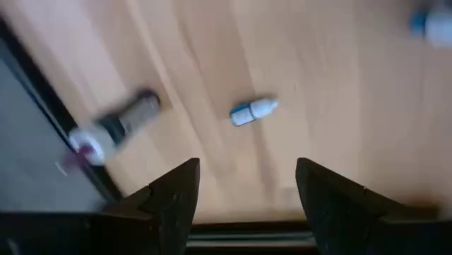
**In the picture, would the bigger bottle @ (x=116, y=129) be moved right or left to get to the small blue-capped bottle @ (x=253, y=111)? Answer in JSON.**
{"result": "right"}

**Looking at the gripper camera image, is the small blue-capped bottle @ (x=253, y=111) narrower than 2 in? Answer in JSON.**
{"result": true}

